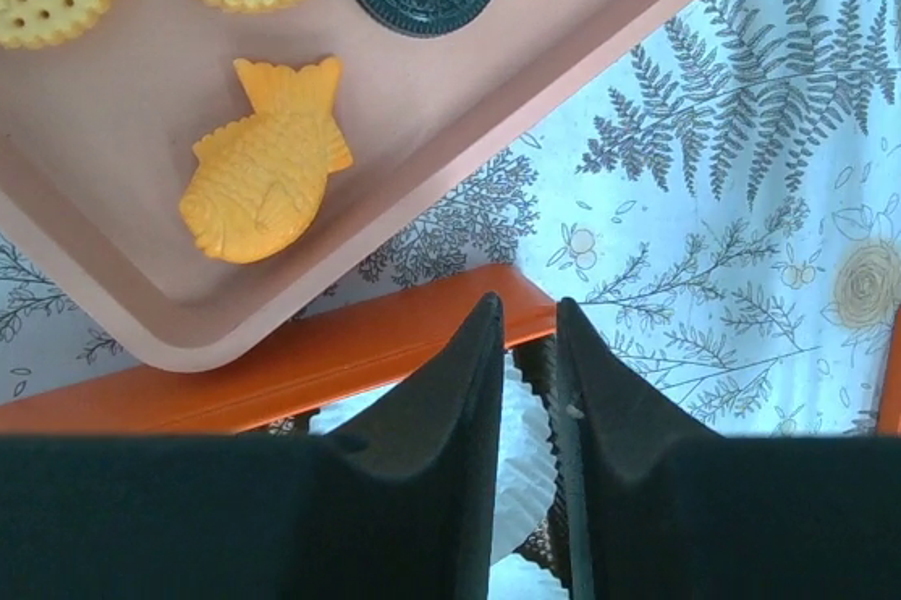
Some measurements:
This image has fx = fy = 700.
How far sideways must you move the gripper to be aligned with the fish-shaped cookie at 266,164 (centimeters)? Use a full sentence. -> The lateral offset of the fish-shaped cookie at 266,164 from the gripper fingertips is 7.2 centimeters to the left.
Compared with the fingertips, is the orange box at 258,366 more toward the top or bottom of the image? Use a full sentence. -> The orange box at 258,366 is closer to the bottom edge than the fingertips.
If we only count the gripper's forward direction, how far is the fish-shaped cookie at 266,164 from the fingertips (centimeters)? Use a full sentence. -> The remaining forward travel before the fingers are even with the fish-shaped cookie at 266,164 is 4.9 centimeters.
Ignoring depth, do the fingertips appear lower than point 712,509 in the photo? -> No.
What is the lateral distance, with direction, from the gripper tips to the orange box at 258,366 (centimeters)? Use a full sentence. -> Centering the tool tip on the orange box at 258,366 calls for a sideways translation of 8.1 centimeters to the left.
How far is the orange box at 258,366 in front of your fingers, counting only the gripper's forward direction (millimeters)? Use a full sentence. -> Only counting the approach direction, the orange box at 258,366 is forward of the fingertip plane by 16 millimeters.
